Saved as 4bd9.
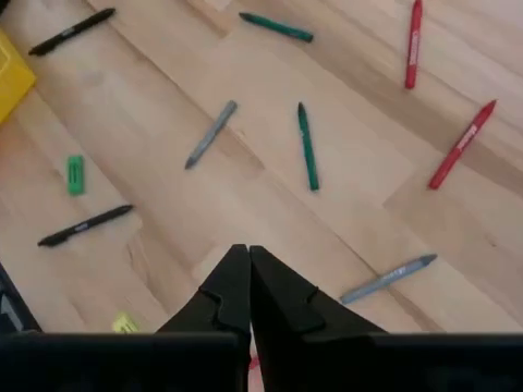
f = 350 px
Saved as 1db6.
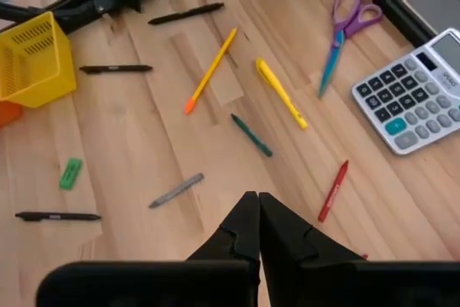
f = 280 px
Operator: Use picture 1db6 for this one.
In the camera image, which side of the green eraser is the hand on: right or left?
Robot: right
